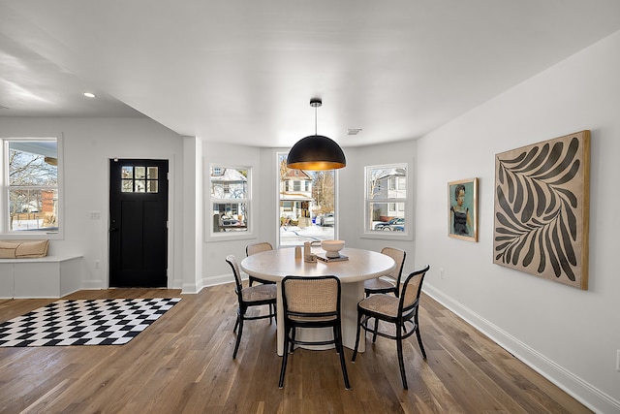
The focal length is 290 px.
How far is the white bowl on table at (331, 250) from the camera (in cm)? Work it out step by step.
Edges: (320, 243), (344, 243)
Actual size ~ 25.2 cm
Size in the image = 344 - 320 = 24 px
Depth = focal length * actual size / size in the image = 290 * 25.2 / 24 = 304.5 cm
